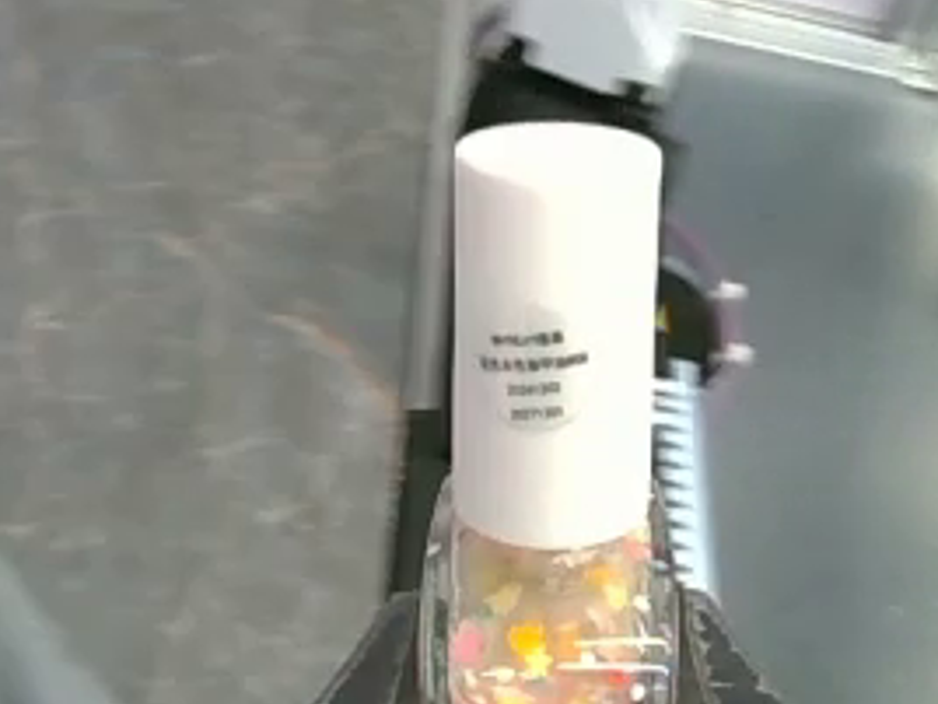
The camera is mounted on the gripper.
Q1. What is the length of the white cap at pixel x=558, y=201 at its widest or tallest, whichever is longer? Answer in a sentence.
A1. Measured end to end, the white cap at pixel x=558, y=201 is approximately 1.3in.

Q2. To pick up the white cap at pixel x=558, y=201, how wide is it across? Answer in a sentence.
A2. The estimated width of the white cap at pixel x=558, y=201 is 0.6in.

Q3. What is the depth value of the nail polish bottle at pixel x=547, y=593? Answer in a sentence.
A3. Relative to the camera, the nail polish bottle at pixel x=547, y=593 sits at a depth of 4.2in.

